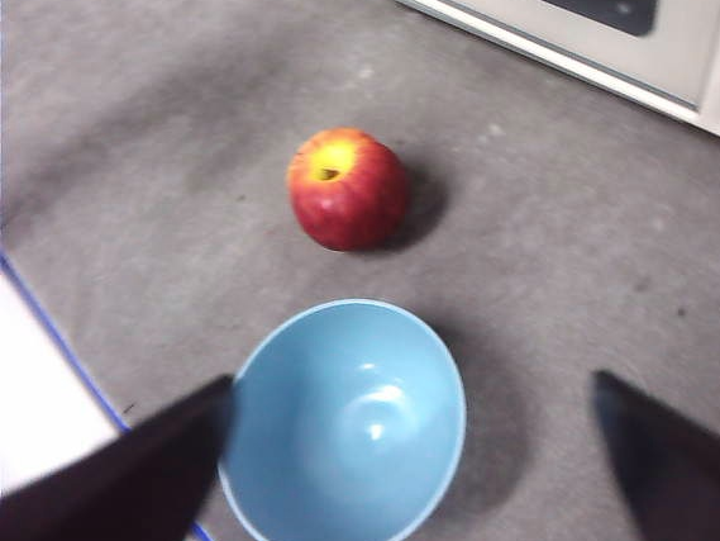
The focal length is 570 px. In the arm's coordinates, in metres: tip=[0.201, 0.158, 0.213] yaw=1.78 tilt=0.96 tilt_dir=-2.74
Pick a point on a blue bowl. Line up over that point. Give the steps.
Blue bowl: pixel (343, 427)
Where the gripper would land: (519, 517)
Error right in the picture ≈ -0.091 m
Error up in the picture ≈ 0.046 m
Picture right, in the arm's axes = (cos(yaw), sin(yaw)) = (cos(1.78), sin(1.78)) = (-0.208, 0.978)
Picture up, in the arm's axes = (-sin(yaw), cos(yaw)) = (-0.978, -0.208)
Move = error right * picture right + error up * picture up = -0.091 * (-0.208, 0.978) + 0.046 * (-0.978, -0.208) = (-0.026, -0.099) m
Goal = tip + move = (0.201, 0.158) + (-0.026, -0.099) = (0.175, 0.059) m
Length of the move = sqrt((-0.026)^2 + (-0.099)^2) = 0.102 m
Lined up before moving (within 0.02 m)? 0.102 >= 0.02, so no
